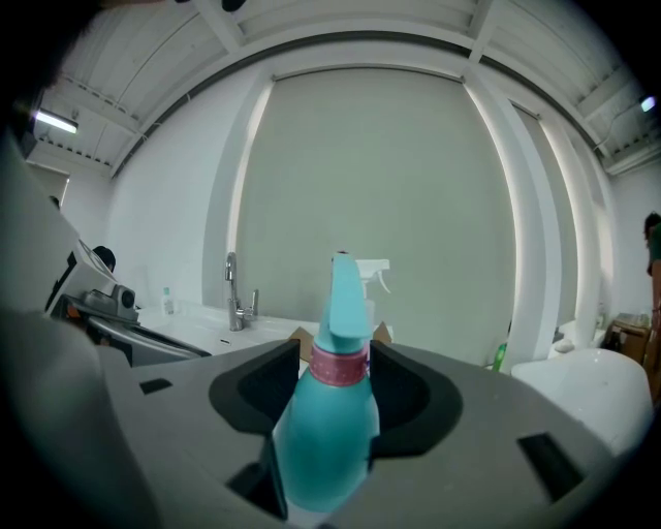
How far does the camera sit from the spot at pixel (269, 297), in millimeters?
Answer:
Roughly 730 millimeters.
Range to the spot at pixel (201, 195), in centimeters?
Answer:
Estimated at 59.1 centimeters.
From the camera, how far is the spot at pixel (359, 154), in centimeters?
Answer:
The spot at pixel (359, 154) sits about 68.2 centimeters away.
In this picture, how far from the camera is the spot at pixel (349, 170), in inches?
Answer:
The camera is 27.1 inches from the spot at pixel (349, 170).
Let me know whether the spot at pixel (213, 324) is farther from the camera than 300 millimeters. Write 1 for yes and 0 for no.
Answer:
1
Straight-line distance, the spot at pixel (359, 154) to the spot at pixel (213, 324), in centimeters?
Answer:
About 98.5 centimeters, straight-line.
